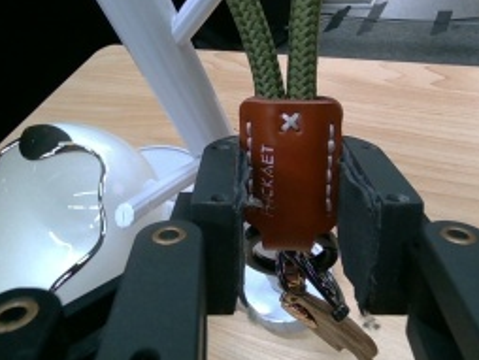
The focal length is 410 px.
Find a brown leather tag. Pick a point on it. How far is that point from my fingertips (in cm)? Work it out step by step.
Where the fingertips would meet: pixel (288, 172), depth ~ 11.2 cm
Brown leather tag: pixel (291, 129), depth ~ 8.6 cm
Ahead = object depth - fingertip depth = 8.6 - 11.2 = -2.6 cm
Right of the fingertips ~ -0.1 cm
Down from the fingertips ~ -1.1 cm
Total distance = sqrt(ahead**2 + right**2 + down**2) = sqrt((-2.6)**2 + (-0.1)**2 + (-1.1)**2) = 2.8 cm
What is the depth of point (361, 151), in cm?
9.0
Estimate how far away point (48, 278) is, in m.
0.292
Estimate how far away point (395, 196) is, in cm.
7.4
